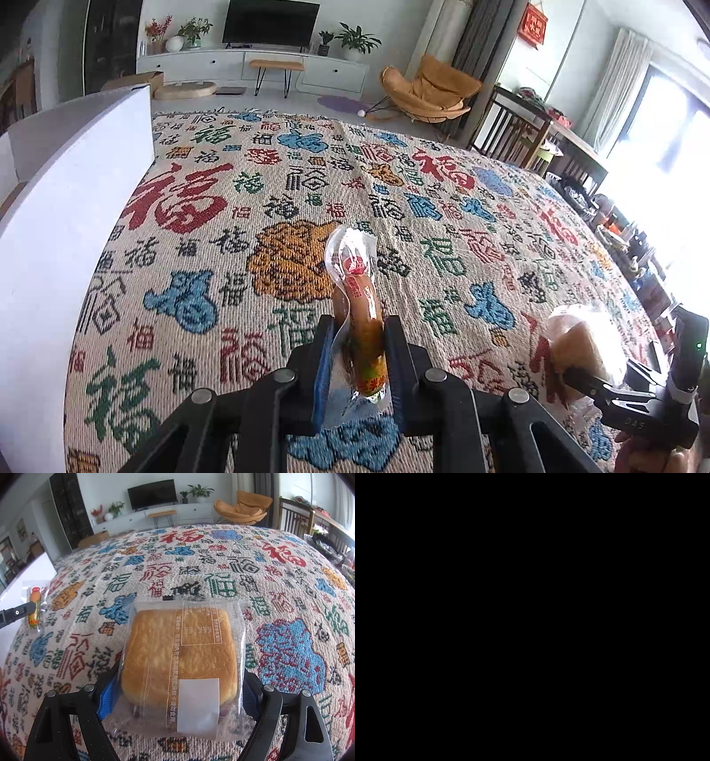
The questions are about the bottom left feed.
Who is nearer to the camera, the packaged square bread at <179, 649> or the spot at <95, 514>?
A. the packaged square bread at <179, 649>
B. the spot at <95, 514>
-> A
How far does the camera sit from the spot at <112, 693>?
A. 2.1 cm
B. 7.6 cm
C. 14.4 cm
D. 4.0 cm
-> B
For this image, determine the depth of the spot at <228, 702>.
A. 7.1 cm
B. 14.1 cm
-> A
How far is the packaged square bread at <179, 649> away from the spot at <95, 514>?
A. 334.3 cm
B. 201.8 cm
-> A
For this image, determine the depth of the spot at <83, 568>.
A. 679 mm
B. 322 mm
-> B
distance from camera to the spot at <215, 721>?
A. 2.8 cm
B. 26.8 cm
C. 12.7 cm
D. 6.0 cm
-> D
